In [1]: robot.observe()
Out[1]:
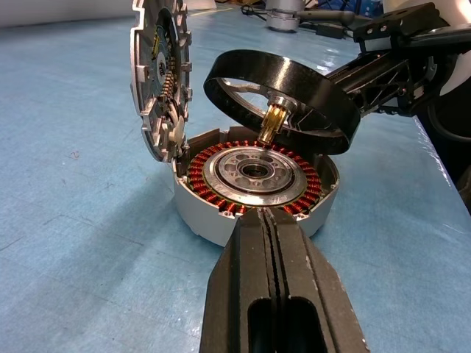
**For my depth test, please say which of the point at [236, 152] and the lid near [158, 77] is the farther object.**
The point at [236, 152].

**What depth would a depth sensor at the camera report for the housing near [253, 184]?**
15.2 centimetres.

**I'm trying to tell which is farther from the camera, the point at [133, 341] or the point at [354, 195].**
The point at [354, 195].

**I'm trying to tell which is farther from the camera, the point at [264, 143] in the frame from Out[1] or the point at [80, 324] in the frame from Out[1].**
The point at [264, 143] in the frame from Out[1].

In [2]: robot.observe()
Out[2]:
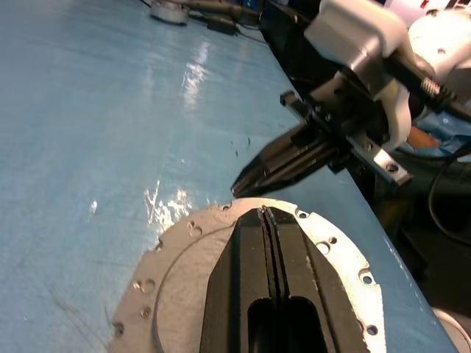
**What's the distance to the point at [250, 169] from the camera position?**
20.1 centimetres.

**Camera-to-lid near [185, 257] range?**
12.2 centimetres.

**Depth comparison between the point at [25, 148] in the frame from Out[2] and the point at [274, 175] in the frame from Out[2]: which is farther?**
The point at [25, 148] in the frame from Out[2].

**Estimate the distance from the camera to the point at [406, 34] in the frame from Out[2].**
12.8 centimetres.

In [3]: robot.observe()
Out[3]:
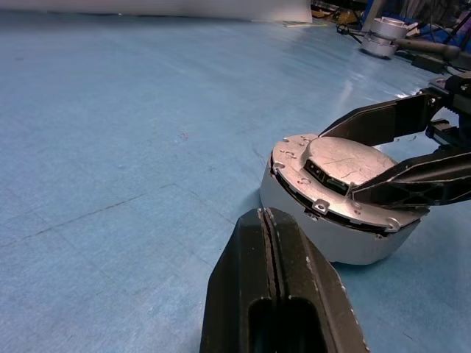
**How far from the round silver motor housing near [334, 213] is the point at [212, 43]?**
43.9 centimetres.

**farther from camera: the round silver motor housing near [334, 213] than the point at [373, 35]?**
No.

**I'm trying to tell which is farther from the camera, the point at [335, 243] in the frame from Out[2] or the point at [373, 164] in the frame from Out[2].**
The point at [373, 164] in the frame from Out[2].

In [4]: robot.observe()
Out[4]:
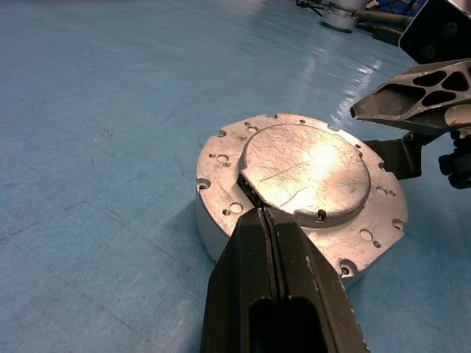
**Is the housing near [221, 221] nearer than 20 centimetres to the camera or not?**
Yes.

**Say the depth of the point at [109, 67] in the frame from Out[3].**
31.4 centimetres.

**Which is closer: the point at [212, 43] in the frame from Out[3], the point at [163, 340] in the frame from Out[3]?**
The point at [163, 340] in the frame from Out[3].

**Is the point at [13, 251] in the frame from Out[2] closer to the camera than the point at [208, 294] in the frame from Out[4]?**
No.

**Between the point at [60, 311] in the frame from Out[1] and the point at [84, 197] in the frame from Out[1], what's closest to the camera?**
The point at [60, 311] in the frame from Out[1].

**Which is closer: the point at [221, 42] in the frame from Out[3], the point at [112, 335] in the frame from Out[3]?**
The point at [112, 335] in the frame from Out[3].

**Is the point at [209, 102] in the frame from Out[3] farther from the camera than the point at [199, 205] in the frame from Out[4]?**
Yes.

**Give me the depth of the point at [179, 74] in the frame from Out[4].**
27.9 centimetres.

